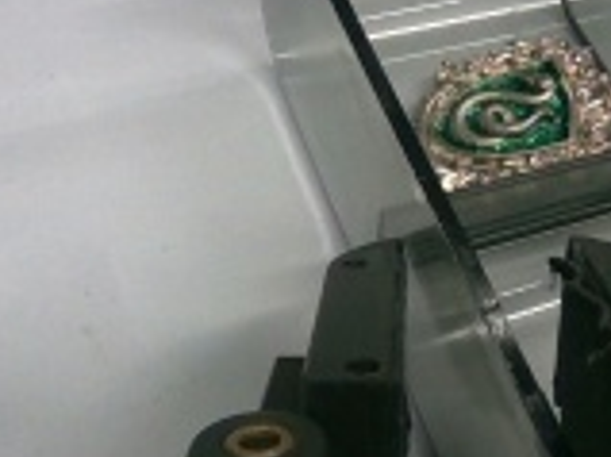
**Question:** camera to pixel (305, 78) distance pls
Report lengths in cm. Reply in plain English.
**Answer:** Around 12.7 cm.

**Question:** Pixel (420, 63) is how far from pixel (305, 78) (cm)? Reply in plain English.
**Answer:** Around 4.1 cm, point to point.

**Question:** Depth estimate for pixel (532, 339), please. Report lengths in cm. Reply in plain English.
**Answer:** Its depth is about 12.6 cm.

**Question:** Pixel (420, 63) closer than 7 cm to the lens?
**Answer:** No

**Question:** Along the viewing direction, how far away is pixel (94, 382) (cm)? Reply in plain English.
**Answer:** That's 12.4 cm.

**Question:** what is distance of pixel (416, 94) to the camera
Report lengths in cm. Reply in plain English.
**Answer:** The depth is 15.6 cm.

